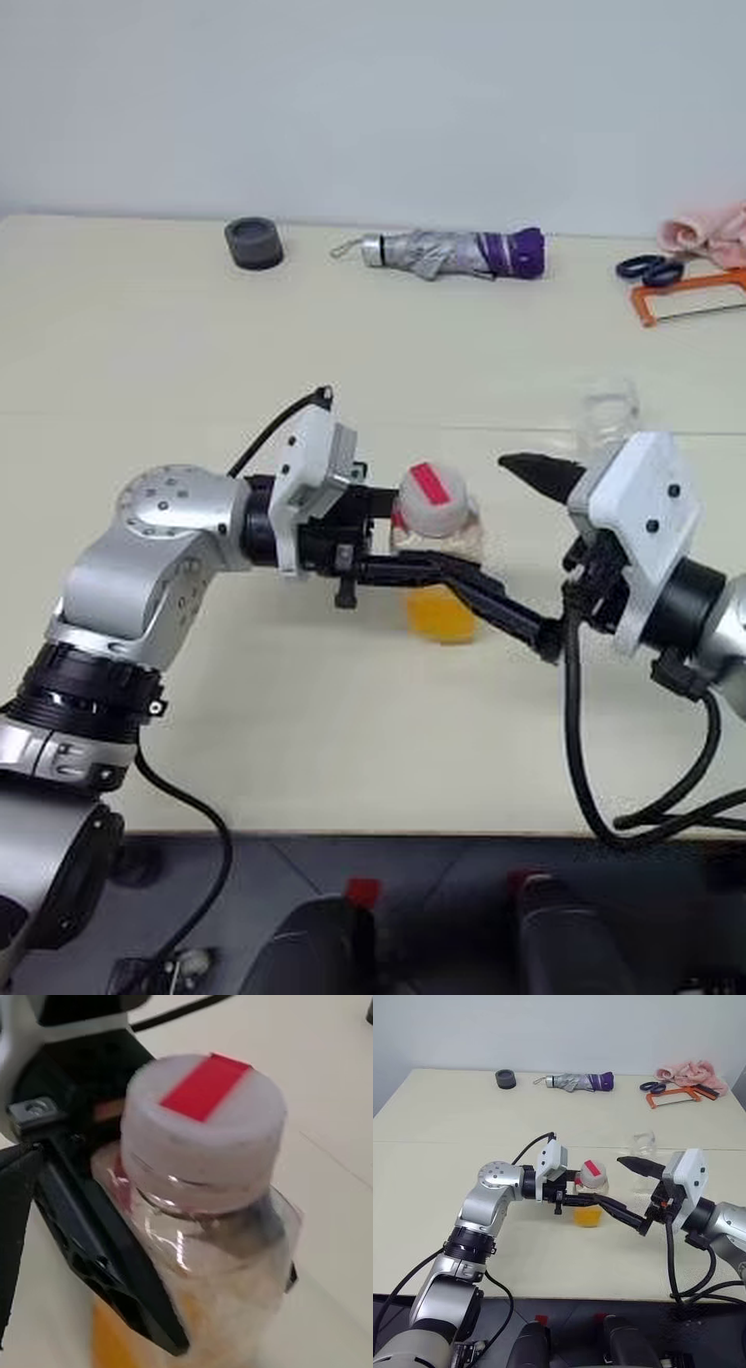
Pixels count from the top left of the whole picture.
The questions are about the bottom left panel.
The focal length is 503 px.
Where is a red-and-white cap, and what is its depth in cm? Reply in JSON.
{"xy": [203, 1112], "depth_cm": 11.6}
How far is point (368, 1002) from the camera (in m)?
0.734
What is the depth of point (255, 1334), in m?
0.146
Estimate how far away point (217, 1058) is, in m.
0.135
